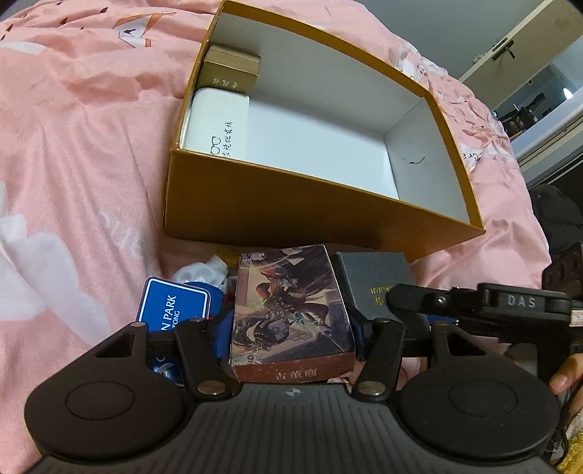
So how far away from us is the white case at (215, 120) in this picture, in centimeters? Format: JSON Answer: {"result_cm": 23.5}
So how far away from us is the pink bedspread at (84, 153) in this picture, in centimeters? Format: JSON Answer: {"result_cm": 15.8}
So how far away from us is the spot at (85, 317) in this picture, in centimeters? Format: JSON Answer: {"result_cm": 12.2}
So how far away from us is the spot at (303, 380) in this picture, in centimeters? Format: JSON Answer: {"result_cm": 10.9}
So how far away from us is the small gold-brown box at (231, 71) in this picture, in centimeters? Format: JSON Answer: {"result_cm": 23.1}
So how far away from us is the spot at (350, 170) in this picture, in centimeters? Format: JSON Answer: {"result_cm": 33.5}
